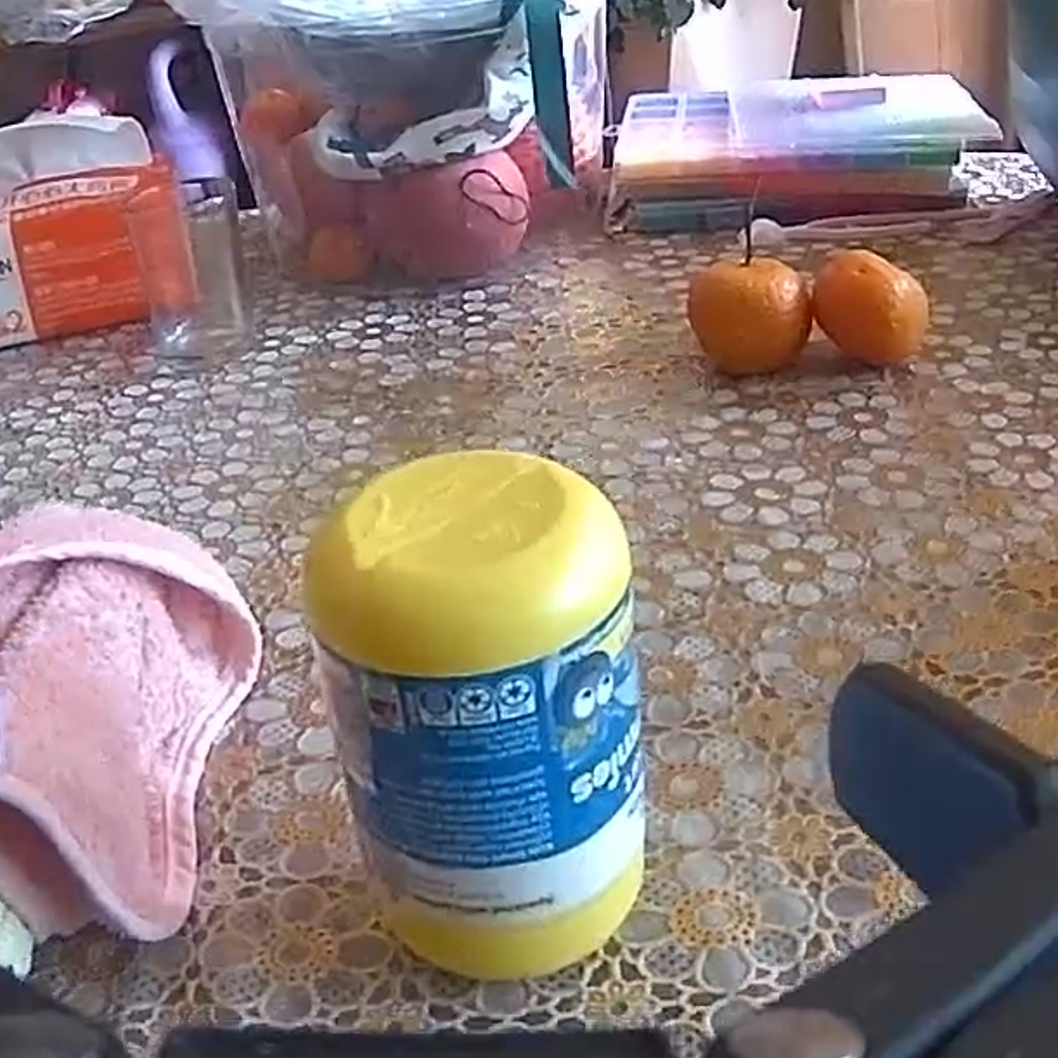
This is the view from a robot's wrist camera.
1. For the small container at (470, 586), the stationary target, which direction must the pink cloth at (115, 641) be moved horizontally in the image?
right
2. Is the small container at (470, 586) too wide to fit in a gripper that opens to 3.2 centimetres? True or false?
true
